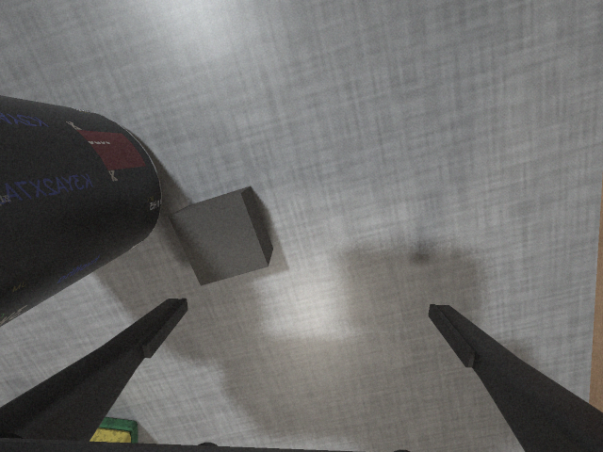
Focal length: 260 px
Q1. Give me the range from the camera to the block near 223,235. Use cm. Reply in plain English.
A1. Its depth is about 10.7 centimeters.

Q2. Estimate how far from the lens point 554,96 is. Use cm. Reply in plain English.
A2. Around 11.1 centimeters.

Q3. Find the depth of point 519,193. Use cm. Reply in plain English.
A3. Close to 12.3 centimeters.

Q4. camera to point 235,294 distance pls
Use cm. Reply in plain English.
A4. Approximately 13.9 centimeters.

